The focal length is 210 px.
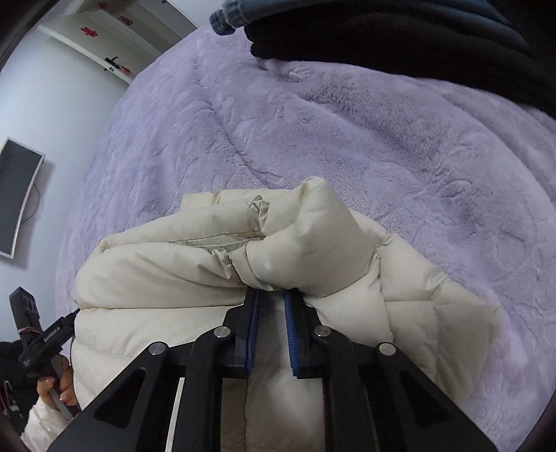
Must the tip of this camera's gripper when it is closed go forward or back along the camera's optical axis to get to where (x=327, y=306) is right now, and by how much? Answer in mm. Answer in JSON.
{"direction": "back", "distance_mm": 34}

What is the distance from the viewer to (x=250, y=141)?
0.14 metres

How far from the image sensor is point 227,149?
143 millimetres

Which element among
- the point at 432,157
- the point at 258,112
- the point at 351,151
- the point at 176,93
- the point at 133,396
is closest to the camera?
the point at 133,396

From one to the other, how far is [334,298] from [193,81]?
0.33m

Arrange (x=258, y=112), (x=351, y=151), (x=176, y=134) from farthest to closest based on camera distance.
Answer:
(x=176, y=134) > (x=258, y=112) > (x=351, y=151)

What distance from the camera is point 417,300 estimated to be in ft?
0.26

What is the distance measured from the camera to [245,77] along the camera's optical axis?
179 mm

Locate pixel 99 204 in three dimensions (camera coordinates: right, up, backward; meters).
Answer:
(-0.340, 0.064, -0.319)

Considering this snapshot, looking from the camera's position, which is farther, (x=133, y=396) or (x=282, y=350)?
(x=282, y=350)

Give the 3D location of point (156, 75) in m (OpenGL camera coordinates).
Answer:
(-0.395, 0.555, -0.498)

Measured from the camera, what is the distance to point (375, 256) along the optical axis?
0.10 metres

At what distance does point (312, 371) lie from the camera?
6.3cm

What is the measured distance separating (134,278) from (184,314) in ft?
0.14

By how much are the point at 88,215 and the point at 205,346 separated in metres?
0.50

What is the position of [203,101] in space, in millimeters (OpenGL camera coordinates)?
(-74, 148, -190)

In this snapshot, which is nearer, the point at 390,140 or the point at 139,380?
the point at 139,380

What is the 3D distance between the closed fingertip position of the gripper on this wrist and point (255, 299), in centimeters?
3.1

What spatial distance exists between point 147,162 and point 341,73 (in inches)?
8.39

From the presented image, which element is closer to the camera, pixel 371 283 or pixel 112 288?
pixel 371 283

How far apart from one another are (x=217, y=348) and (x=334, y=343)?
0.04 metres

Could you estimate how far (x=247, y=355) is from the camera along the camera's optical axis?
0.07 m

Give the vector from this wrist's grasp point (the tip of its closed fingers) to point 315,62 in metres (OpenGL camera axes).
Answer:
(0.038, 0.191, -0.009)

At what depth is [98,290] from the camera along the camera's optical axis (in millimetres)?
124

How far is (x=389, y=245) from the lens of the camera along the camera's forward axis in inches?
3.72

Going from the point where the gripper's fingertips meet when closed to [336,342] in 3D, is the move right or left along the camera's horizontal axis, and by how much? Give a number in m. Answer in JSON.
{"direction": "right", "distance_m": 0.022}

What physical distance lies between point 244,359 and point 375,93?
16.1 cm
